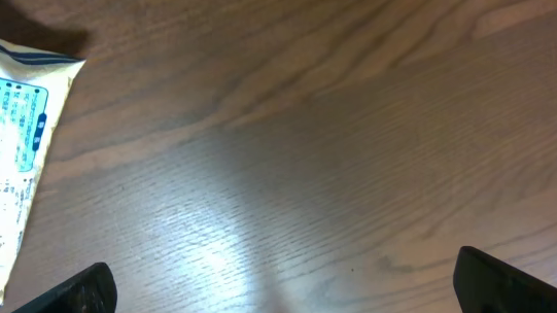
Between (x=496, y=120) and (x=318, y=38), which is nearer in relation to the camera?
(x=318, y=38)

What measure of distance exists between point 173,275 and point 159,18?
0.21m

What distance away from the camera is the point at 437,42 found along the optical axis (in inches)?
11.00

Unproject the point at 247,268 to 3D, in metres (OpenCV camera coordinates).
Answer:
(-0.029, 0.105, 0.310)

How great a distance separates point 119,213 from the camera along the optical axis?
10.68 inches

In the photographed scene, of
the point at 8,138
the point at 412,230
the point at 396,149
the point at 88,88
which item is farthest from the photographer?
the point at 412,230

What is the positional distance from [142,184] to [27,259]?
0.12m

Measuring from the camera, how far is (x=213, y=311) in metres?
0.32

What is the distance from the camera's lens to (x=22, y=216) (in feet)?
0.76

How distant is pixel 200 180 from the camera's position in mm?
276

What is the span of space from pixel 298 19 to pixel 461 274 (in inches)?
8.40

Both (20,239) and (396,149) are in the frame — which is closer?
(20,239)

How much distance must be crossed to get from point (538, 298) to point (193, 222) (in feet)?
0.84

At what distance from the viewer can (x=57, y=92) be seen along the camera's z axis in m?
0.21

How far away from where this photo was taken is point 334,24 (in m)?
0.26

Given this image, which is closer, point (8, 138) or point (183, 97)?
point (8, 138)

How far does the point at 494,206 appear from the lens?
34.5 cm

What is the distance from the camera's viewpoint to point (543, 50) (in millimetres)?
301

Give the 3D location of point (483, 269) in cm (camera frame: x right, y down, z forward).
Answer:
(5.1, 2.8, 8.3)

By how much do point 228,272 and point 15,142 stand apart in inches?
7.65

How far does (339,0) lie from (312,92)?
71mm

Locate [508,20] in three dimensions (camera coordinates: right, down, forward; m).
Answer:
(0.195, -0.116, 0.286)

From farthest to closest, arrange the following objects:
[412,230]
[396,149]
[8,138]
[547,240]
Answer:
1. [547,240]
2. [412,230]
3. [396,149]
4. [8,138]
